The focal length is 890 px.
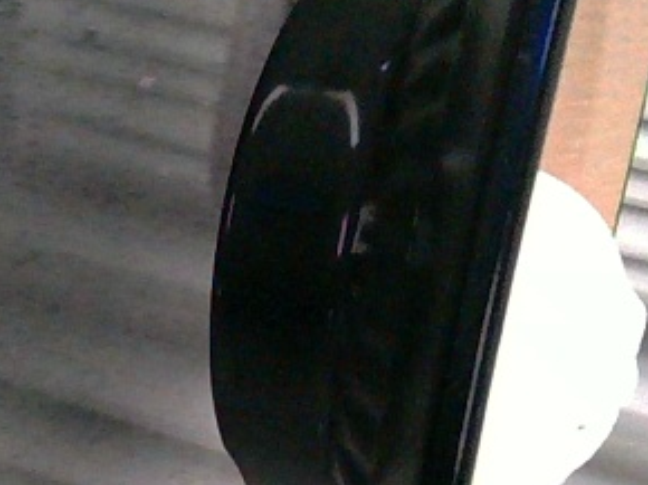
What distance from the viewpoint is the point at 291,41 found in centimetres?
12.8

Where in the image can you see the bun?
(559, 363)

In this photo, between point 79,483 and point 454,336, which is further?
point 79,483

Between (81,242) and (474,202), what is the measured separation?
146 millimetres

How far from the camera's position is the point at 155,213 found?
0.791 ft

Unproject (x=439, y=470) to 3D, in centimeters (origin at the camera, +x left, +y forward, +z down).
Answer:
(-0.9, 6.8, 1.8)

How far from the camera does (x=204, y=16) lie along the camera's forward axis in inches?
9.77

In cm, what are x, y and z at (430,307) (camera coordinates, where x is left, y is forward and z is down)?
(-0.8, 6.9, 0.5)

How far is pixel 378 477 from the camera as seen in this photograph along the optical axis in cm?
7.8

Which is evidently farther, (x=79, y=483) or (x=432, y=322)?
(x=79, y=483)

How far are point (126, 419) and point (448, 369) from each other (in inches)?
7.93

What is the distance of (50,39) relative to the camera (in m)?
0.17

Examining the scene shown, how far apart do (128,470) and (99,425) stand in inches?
1.54

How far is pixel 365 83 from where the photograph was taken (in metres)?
0.12

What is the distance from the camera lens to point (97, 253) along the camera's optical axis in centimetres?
20.9

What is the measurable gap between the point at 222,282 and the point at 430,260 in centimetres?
5.7

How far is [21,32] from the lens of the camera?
0.16 metres
